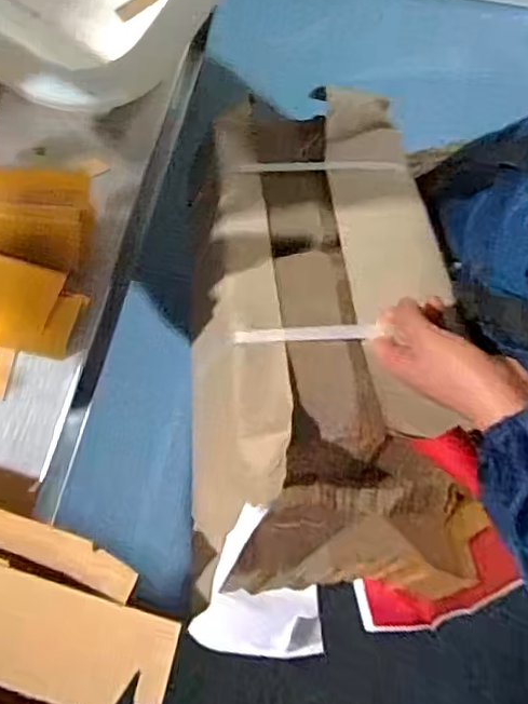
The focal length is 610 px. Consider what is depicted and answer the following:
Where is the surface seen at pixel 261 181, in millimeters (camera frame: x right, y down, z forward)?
(-4, -183, 626)

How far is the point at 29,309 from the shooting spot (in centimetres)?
45.3

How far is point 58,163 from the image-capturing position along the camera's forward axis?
50.1 centimetres

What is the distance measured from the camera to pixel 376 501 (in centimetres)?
65.6

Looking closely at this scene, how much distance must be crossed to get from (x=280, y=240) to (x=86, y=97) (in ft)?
1.00

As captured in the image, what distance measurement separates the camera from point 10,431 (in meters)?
0.50

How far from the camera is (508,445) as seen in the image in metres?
0.43

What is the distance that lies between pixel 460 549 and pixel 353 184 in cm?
33.7

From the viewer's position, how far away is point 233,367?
54.2 centimetres

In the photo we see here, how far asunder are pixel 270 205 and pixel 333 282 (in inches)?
3.94

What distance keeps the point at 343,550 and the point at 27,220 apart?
1.415 ft

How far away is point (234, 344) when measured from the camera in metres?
0.55

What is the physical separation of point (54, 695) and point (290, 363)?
0.29 metres

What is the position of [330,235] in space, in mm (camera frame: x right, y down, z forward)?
(60, -122, 608)

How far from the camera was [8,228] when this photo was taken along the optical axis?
0.38m

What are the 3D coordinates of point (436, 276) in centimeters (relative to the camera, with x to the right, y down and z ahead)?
(14.7, -8.0, 58.8)

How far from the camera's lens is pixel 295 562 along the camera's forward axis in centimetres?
65.1
